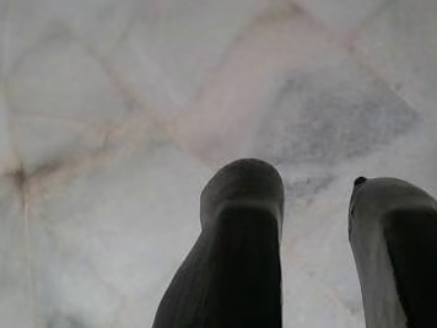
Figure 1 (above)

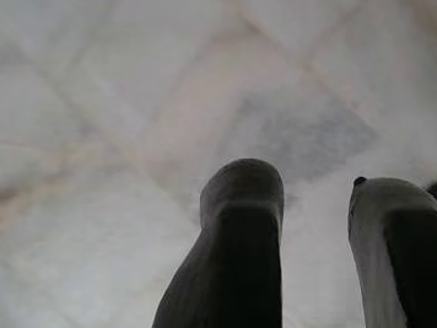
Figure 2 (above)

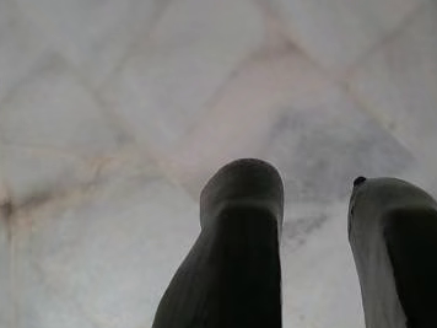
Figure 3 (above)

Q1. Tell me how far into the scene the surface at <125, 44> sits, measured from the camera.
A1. Around 0.744 m.

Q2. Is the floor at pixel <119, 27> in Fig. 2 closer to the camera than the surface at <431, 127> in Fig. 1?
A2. No.

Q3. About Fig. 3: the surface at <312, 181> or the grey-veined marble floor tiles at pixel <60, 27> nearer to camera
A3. The surface at <312, 181>.

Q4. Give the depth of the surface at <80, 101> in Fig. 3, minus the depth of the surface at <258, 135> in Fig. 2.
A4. 0.105 m.

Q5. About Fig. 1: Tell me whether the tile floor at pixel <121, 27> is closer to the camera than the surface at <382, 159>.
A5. No.

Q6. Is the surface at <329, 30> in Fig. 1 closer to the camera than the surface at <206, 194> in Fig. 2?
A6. No.

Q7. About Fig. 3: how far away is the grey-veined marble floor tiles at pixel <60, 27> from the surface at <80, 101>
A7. Around 0.132 m.

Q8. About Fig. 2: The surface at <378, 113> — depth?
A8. Around 0.614 m.

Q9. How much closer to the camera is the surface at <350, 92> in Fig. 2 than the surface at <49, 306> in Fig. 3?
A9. 0.138 m.

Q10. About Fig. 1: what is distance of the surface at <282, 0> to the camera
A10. Around 0.658 m.

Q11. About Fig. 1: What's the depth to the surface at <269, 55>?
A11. Around 0.666 m.

